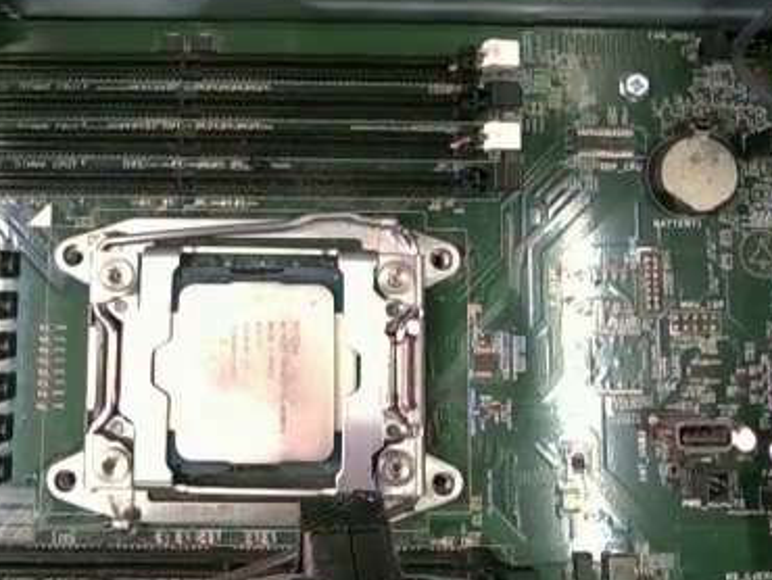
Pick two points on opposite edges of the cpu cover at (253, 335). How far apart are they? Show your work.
True size ≈ 6.8 cm
Edge pixels: (253, 222), (255, 502)
Size in pixels = √((255 − 253)² + (502 − 222)²) = 280 px
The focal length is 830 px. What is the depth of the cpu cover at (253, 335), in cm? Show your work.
Distance from the camera = focal length × true size / size in pixels = 830 × 6.8 / 280 = 20.2 cm
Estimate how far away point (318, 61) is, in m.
0.216
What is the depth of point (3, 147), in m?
0.212
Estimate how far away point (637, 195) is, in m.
0.216
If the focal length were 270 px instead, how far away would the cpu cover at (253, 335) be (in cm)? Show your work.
Distance from the camera = focal length × true size / size in pixels = 270 × 6.8 / 280 = 6.6 cm
